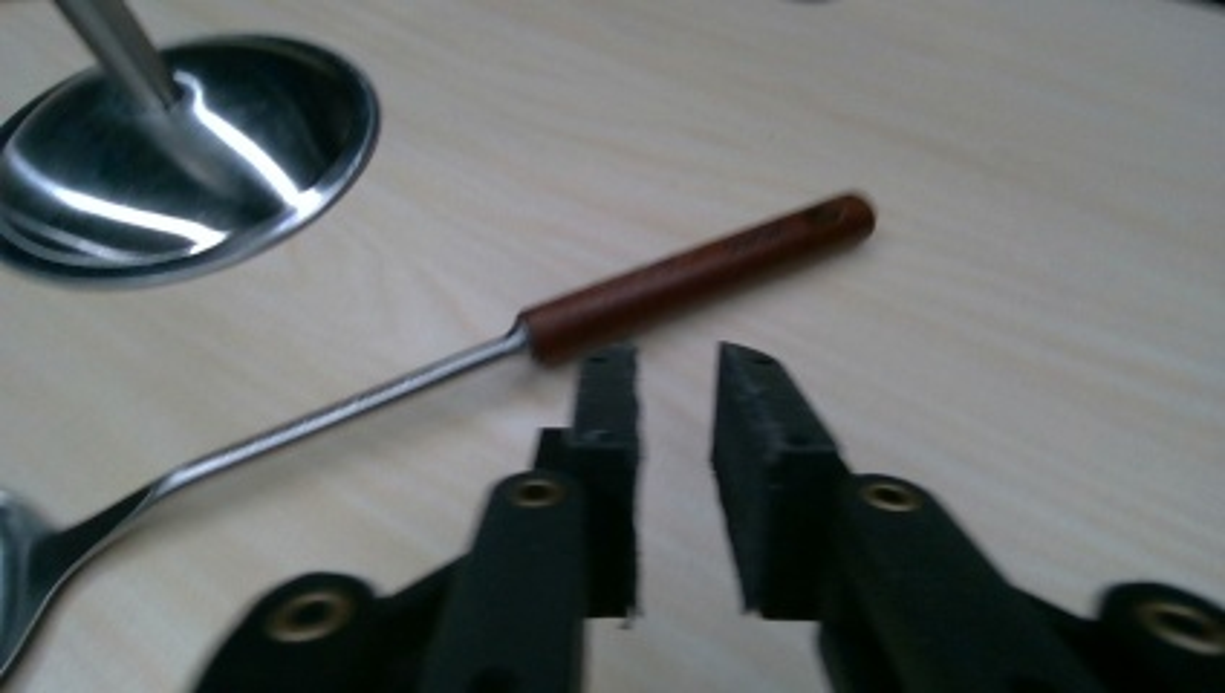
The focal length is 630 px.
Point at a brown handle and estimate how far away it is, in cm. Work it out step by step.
Pixel: (596, 313)
Edge pixels: (690, 253), (707, 296)
Size in the image = sqrt((707 - 690)^2 + (296 - 253)^2) = 46 px
True size: about 1.5 cm
Depth = focal length * true size / size in the image = 630 * 1.5 / 46 = 20.5 cm
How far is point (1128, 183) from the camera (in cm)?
24.4
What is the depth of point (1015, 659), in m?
0.047
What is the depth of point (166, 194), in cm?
22.7
